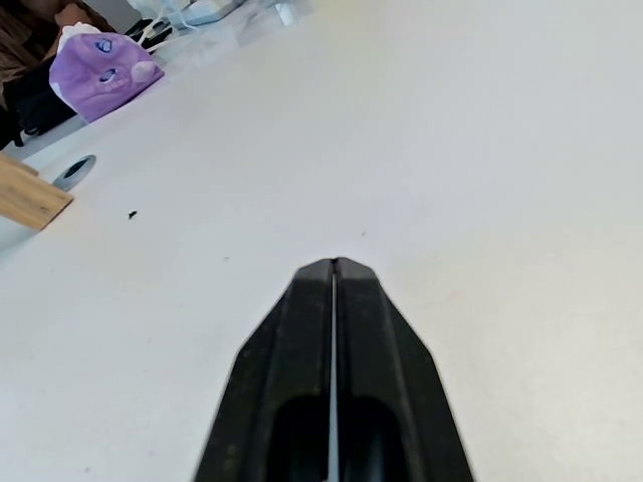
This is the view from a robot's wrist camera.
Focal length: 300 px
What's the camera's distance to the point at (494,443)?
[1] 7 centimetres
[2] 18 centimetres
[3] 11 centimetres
1
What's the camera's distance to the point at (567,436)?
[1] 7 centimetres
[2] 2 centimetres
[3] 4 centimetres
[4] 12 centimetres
1
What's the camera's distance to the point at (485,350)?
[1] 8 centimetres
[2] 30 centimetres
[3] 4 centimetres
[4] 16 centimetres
1
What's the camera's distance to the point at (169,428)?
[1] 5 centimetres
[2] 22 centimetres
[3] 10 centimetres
3
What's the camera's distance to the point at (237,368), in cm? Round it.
6 centimetres.
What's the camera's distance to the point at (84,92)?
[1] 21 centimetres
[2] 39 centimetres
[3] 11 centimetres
2
